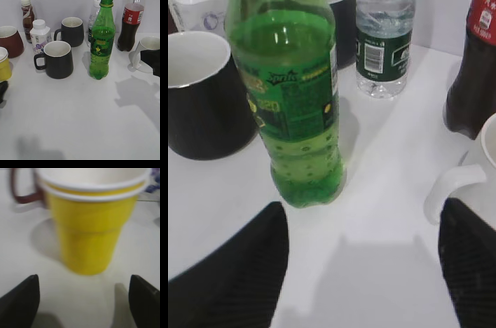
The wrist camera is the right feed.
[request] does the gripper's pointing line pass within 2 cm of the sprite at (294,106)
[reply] No.
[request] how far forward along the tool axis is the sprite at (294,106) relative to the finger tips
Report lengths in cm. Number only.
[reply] 9.1
